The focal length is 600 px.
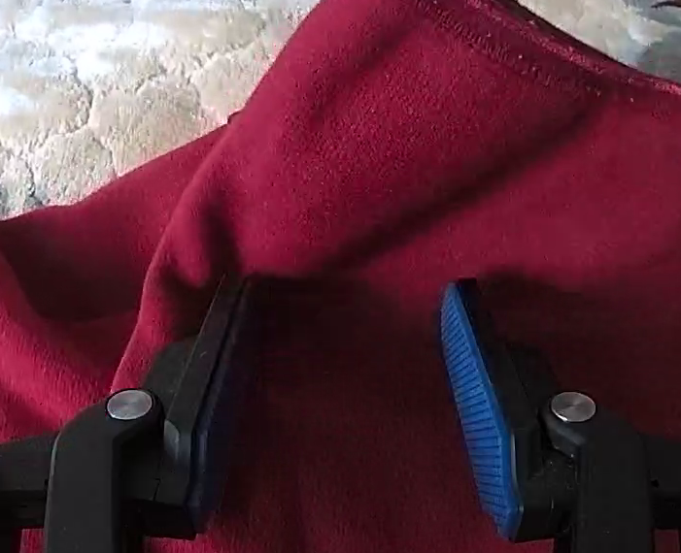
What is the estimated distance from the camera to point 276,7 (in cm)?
18.7

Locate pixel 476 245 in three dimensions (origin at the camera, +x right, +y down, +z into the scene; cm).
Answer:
(3.1, -0.7, 13.6)

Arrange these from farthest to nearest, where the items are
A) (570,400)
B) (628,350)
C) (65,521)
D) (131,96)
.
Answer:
(131,96) → (628,350) → (570,400) → (65,521)

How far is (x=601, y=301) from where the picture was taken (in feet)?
0.464

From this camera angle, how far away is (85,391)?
11.3cm

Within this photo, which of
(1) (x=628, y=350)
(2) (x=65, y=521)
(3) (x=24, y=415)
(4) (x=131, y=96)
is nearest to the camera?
(2) (x=65, y=521)

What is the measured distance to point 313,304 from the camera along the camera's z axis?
0.138 meters

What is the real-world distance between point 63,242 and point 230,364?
74 millimetres

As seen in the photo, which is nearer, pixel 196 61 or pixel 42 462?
pixel 42 462

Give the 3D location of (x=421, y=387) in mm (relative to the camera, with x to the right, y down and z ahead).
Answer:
(18, 26, 134)

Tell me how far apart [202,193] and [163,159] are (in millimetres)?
29

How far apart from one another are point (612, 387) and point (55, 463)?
4.87 inches

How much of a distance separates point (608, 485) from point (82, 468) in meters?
0.066

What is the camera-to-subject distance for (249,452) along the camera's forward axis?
123 millimetres

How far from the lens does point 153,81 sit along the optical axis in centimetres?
17.2

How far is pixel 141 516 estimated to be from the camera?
7.3 centimetres

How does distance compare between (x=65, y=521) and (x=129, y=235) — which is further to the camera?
(x=129, y=235)

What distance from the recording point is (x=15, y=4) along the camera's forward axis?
186 mm

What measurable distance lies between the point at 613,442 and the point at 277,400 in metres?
0.074

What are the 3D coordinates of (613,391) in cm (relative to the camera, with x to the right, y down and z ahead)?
(6.7, 3.1, 13.8)

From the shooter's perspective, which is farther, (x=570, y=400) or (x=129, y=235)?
(x=129, y=235)

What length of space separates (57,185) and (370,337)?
0.102 metres

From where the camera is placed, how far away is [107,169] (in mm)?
166
